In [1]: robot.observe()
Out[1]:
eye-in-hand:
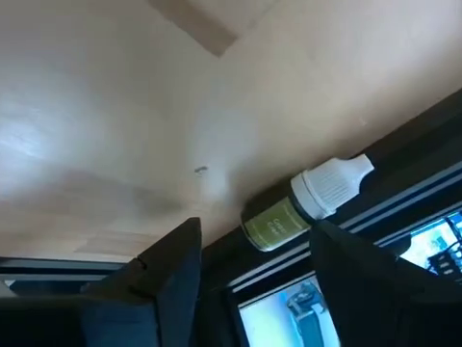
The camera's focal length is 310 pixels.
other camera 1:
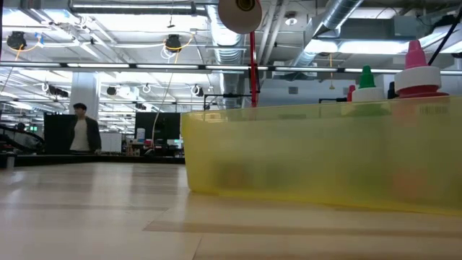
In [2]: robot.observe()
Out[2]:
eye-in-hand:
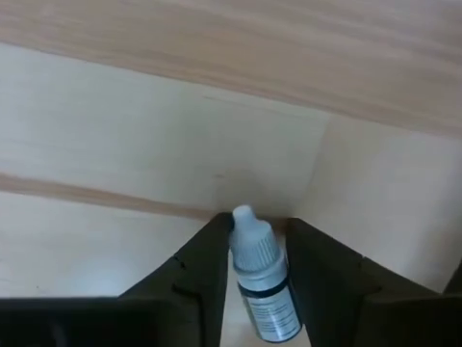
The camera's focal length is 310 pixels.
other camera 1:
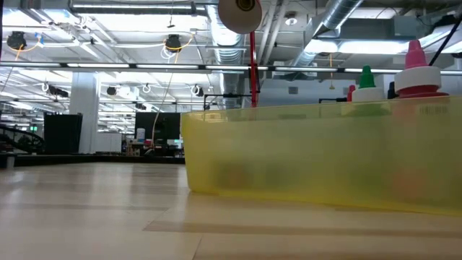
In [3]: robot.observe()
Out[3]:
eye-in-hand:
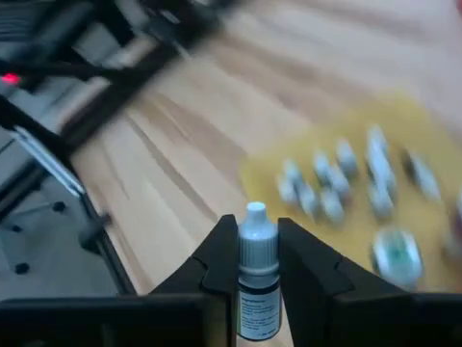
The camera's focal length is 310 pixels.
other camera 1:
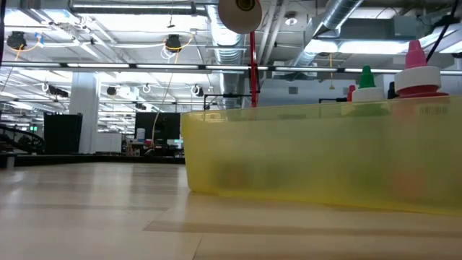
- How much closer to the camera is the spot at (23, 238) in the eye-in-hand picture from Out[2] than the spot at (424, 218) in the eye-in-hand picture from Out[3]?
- 21.2 cm
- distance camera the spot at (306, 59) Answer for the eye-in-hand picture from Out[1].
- 6.3 cm
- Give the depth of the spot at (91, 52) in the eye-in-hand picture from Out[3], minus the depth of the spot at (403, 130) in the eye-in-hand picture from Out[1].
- 79.8 cm
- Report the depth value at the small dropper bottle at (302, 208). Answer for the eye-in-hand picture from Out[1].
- 10.4 cm
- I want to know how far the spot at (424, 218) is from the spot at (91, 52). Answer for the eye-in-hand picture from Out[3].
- 92.7 cm
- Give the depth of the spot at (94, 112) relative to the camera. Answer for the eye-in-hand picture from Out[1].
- 6.0 cm
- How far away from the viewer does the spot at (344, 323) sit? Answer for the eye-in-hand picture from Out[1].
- 8.2 cm
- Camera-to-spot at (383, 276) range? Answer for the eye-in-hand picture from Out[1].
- 6.6 cm
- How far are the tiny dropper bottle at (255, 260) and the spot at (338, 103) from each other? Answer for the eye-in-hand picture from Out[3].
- 37.0 cm
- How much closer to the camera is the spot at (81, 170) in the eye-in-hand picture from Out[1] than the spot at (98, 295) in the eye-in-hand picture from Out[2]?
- 3.6 cm
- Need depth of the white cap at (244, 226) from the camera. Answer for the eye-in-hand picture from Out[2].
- 9.7 cm
